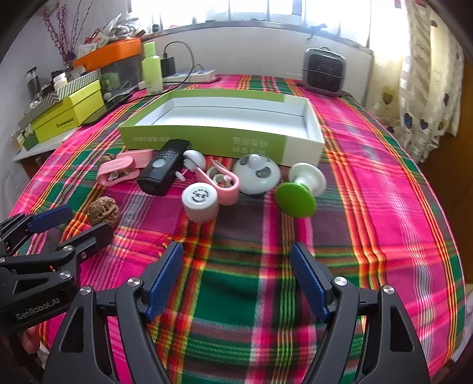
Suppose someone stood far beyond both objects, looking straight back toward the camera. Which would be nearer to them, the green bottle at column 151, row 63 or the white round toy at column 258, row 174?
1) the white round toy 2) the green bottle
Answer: 2)
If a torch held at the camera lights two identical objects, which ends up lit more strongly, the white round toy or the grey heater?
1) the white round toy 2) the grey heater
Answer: 1)
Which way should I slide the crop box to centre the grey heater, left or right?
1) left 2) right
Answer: 2)
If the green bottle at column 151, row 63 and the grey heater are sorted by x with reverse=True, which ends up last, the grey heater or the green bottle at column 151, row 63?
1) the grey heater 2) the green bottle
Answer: 2)
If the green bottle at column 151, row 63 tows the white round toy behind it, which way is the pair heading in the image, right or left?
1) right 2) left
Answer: 2)
